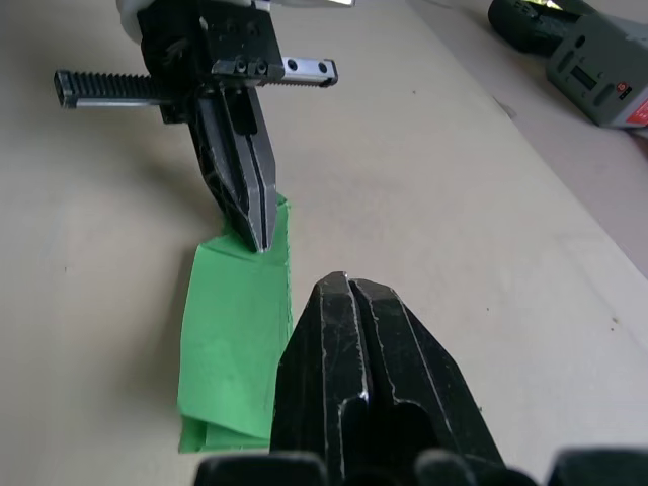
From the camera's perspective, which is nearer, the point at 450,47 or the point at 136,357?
the point at 136,357

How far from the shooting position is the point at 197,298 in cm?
15.7

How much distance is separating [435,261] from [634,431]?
0.387ft

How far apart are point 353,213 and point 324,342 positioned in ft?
0.496

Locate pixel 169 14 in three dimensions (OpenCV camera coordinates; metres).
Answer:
(-0.059, -0.086, 0.149)

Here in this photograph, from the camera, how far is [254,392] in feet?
0.463

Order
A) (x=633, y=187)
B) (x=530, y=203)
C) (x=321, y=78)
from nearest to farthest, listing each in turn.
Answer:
(x=321, y=78)
(x=530, y=203)
(x=633, y=187)

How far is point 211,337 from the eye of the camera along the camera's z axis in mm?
148

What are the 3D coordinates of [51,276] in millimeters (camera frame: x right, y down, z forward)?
(-104, 14, 149)

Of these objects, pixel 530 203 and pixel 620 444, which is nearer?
pixel 620 444

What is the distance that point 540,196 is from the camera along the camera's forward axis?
0.929 feet

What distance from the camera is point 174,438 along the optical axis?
0.129 metres

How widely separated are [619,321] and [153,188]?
0.870 ft

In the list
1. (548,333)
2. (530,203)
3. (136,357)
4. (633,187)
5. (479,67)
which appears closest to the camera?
(136,357)

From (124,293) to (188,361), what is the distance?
0.041 metres

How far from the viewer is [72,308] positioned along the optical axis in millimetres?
145

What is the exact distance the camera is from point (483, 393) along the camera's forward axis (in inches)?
6.66

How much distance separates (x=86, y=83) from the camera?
14.6cm

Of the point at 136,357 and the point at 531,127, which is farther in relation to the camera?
the point at 531,127

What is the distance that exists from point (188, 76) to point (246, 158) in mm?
39

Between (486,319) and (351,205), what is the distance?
0.090 meters

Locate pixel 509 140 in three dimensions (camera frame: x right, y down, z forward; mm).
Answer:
(151, -82, 322)

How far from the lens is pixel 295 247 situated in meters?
0.186
